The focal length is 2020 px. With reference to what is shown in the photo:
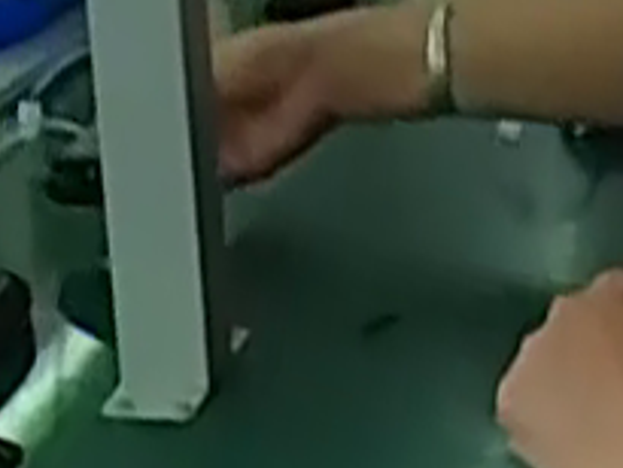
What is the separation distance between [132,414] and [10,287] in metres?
0.148

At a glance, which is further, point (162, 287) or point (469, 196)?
point (469, 196)

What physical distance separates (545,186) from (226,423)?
0.355m

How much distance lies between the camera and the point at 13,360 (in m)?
0.952

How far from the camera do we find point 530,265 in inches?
47.87

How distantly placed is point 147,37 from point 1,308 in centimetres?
18.4

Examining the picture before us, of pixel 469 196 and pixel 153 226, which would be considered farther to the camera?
pixel 469 196

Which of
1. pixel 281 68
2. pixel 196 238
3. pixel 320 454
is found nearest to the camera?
pixel 320 454

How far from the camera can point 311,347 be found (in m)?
0.903

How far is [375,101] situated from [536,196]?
0.402ft

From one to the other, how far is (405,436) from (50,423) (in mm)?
151

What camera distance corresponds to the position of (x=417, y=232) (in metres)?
1.128

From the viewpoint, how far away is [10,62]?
53.59 inches

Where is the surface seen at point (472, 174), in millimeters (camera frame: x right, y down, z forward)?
(87, -32, 1107)

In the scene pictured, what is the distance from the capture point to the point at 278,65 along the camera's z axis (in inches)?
41.30

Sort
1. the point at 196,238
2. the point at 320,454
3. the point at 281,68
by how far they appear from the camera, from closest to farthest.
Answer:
1. the point at 320,454
2. the point at 196,238
3. the point at 281,68

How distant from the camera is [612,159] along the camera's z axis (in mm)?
1115

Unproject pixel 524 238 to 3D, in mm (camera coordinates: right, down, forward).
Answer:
(123, 3, 1186)

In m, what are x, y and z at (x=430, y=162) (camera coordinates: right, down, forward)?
(0.064, -0.039, 1.111)

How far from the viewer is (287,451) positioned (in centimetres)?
81.9

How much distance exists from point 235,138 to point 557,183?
18.4cm

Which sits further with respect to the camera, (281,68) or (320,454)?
(281,68)

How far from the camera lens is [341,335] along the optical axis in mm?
915
